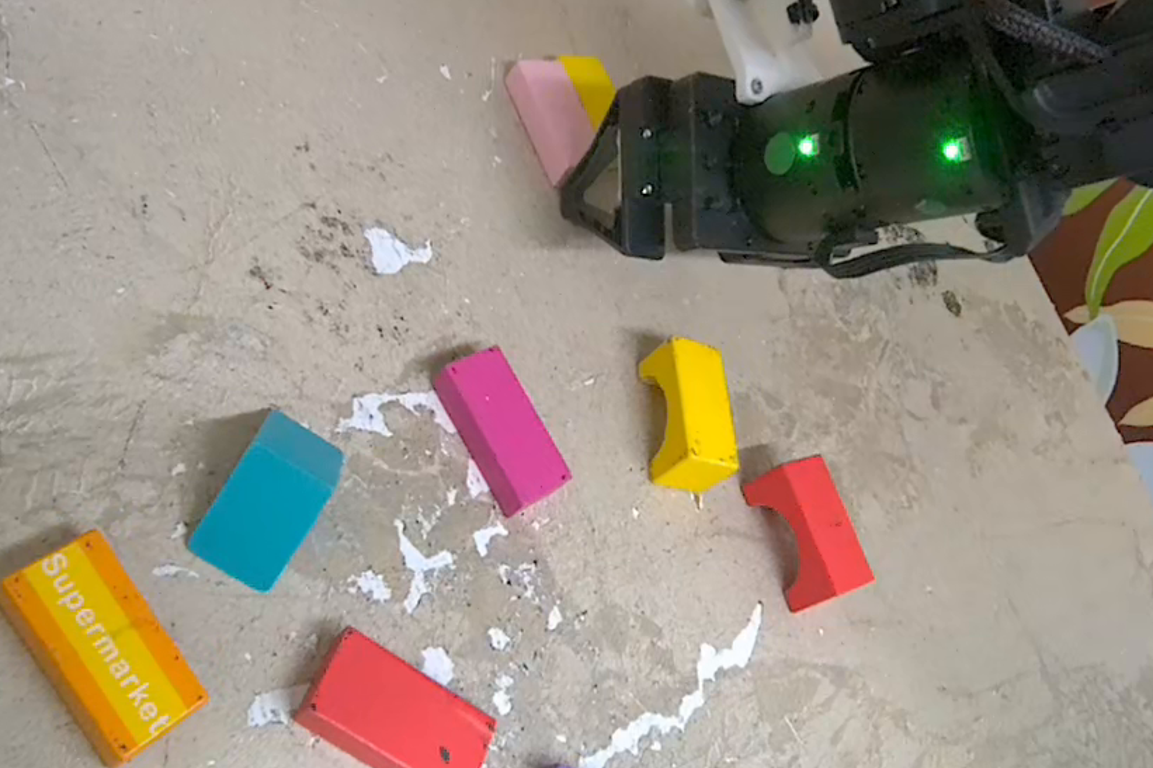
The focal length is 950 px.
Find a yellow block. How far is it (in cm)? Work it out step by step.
Position in the image: (96, 636)
Endpoints: (43, 557), (161, 737)
Size in the image = √((161 − 43)² + (737 − 557)²) = 215 px
Actual size ≈ 5.7 cm
Depth = focal length × actual size / size in the image = 950 × 5.7 / 215 = 25.2 cm
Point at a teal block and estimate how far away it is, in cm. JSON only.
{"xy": [264, 513], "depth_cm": 30.3}
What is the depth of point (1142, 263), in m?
0.740
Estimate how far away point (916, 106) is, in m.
0.320
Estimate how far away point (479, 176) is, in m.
0.440
